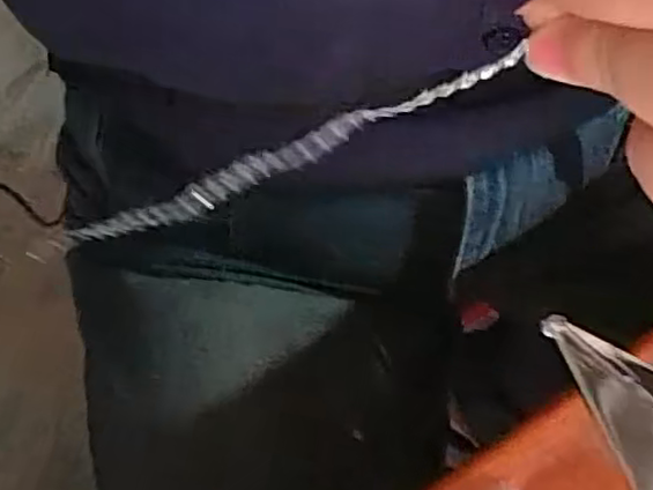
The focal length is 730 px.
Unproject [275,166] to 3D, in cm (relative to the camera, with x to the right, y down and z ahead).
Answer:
(-1.5, -2.3, 20.7)

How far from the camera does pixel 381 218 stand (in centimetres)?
36.9

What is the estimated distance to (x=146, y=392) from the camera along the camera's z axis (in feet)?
1.377

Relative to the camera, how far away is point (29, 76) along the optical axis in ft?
3.933

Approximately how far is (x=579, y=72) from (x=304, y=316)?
278 mm

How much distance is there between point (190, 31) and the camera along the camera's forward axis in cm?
26.4

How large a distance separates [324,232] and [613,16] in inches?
10.32

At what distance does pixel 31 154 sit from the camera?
1145 mm

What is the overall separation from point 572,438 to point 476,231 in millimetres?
129

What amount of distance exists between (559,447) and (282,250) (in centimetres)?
16.8

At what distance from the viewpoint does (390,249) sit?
1.262 ft

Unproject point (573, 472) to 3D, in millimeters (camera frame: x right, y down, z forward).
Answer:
(80, 73, 257)

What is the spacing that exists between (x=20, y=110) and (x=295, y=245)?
95.5 centimetres

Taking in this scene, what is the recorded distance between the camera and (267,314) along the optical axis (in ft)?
1.315

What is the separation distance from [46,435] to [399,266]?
0.759 meters

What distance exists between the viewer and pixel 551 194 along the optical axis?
38.8 centimetres

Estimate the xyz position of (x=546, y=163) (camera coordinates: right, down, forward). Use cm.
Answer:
(11.0, -4.2, 37.4)

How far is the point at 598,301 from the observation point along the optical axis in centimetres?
51.4
